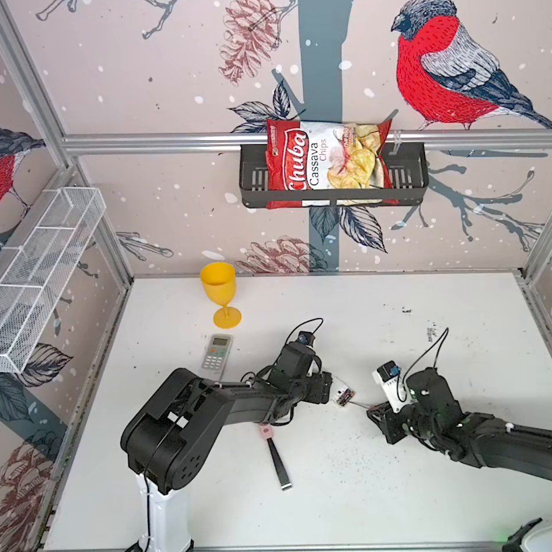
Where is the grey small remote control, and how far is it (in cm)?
(218, 351), 105.9 cm
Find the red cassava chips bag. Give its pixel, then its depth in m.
(308, 163), 0.885 m
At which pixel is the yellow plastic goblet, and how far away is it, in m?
(219, 278), 1.048 m
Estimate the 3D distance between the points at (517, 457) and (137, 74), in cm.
97.2
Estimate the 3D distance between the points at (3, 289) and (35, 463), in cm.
37.9
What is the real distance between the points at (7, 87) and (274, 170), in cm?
52.5
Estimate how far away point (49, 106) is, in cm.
88.2
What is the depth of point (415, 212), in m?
1.141
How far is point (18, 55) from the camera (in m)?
0.800
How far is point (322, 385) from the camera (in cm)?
89.1
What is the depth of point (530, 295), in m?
1.229
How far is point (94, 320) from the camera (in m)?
1.162
